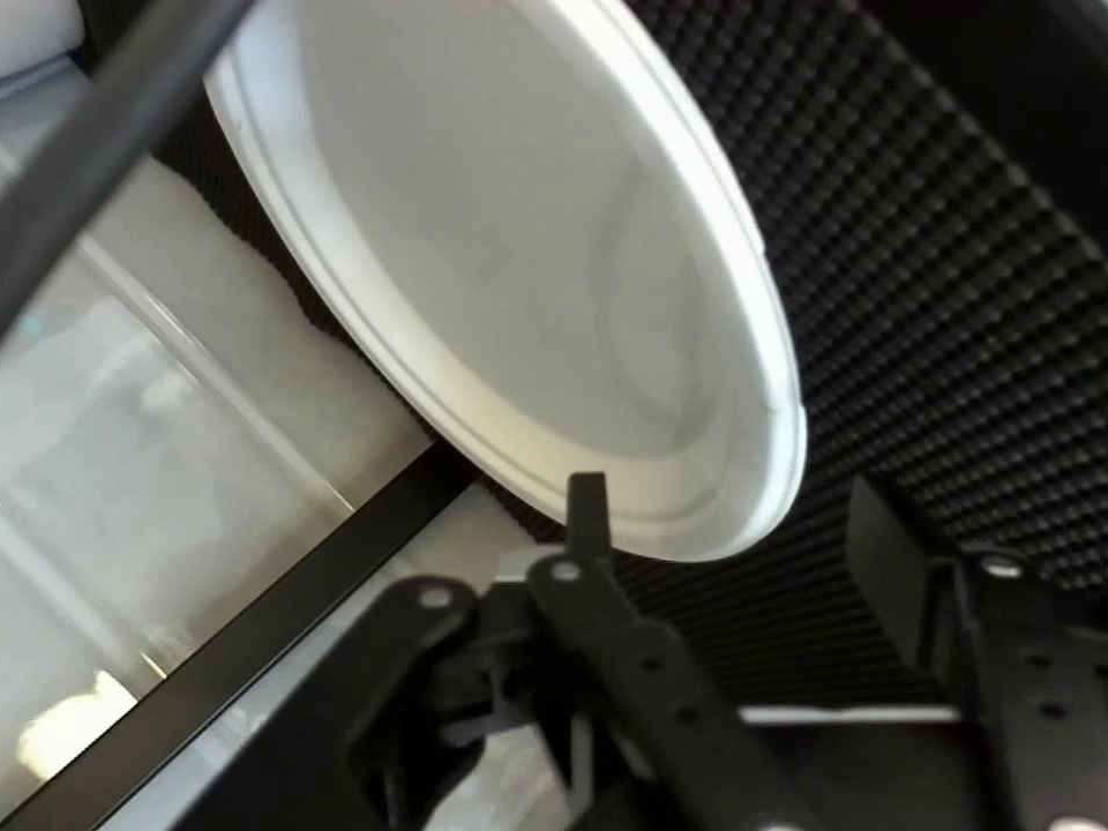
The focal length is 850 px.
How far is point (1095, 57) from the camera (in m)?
0.114
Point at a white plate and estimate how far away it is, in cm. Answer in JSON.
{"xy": [478, 151], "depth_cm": 21.5}
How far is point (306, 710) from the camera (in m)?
0.094
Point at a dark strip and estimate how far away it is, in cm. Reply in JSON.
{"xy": [161, 725], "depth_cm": 33.4}
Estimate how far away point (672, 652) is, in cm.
9.7
